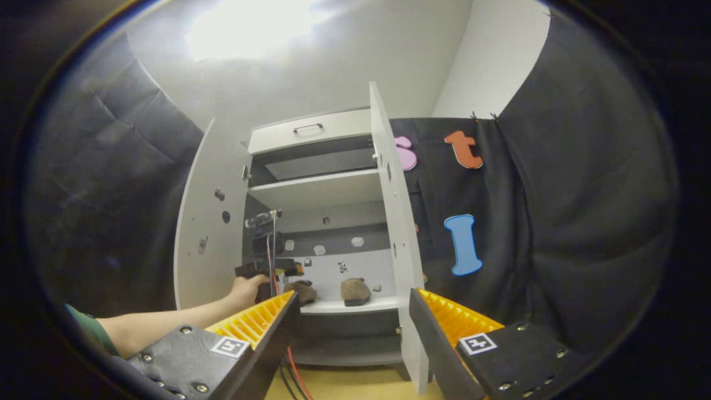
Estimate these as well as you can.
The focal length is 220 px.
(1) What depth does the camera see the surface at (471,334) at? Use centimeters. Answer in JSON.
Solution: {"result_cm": 7.5}
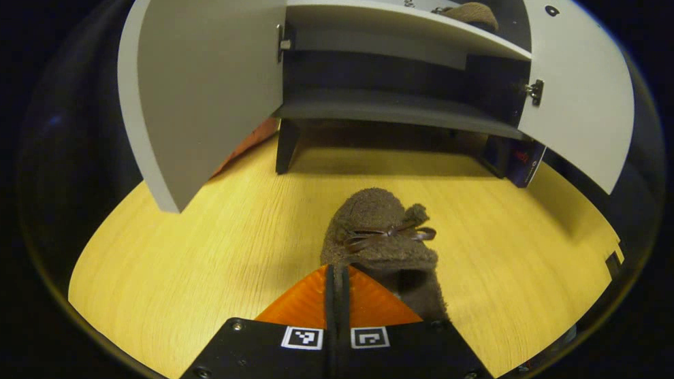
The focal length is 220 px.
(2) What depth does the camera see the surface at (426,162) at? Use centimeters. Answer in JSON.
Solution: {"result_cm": 43.3}
